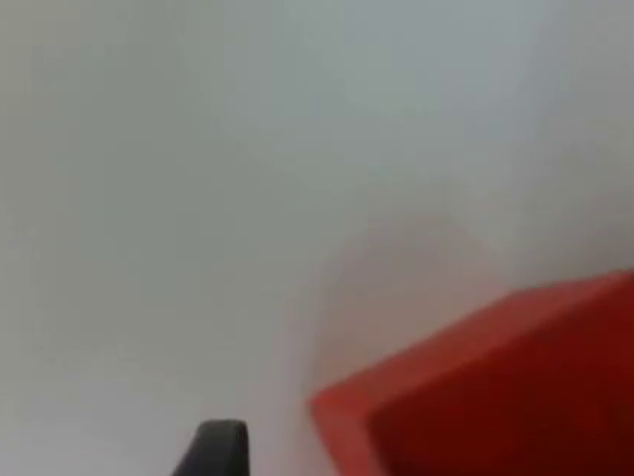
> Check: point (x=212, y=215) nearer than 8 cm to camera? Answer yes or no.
No.
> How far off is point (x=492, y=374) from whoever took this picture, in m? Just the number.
0.127
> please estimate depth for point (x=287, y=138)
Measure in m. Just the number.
0.178
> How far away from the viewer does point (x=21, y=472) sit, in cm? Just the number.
16.1
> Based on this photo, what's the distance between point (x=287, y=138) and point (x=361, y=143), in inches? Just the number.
0.6
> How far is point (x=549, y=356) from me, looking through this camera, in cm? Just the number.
12.9
